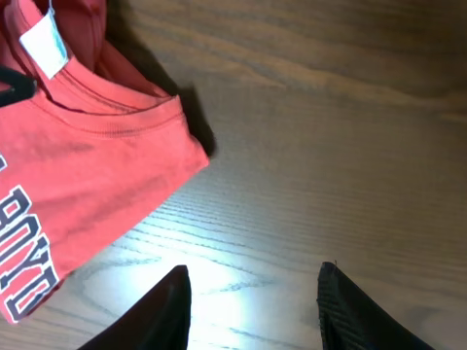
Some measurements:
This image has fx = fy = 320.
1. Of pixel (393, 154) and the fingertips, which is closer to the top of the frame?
Pixel (393, 154) is nearer the top of the frame than the fingertips.
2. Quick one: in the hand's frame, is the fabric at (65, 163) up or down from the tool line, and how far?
Move the gripper 33 millimetres down.
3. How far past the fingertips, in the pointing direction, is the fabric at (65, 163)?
174 millimetres.
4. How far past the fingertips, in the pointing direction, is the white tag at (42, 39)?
178 millimetres.
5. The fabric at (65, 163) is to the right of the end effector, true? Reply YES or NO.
NO
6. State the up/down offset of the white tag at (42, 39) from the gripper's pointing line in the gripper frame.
I'd say 66 millimetres up.
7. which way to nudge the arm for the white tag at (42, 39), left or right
Hmm, left.
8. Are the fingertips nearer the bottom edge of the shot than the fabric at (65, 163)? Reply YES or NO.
YES.
